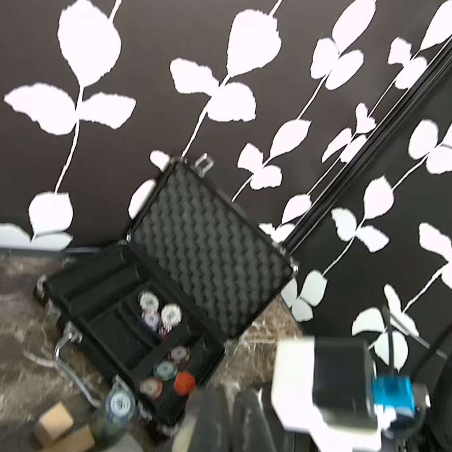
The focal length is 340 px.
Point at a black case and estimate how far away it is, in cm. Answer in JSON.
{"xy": [194, 253], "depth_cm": 67.0}
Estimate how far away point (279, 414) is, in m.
0.160
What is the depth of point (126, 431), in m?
0.483
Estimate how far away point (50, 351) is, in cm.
50.2
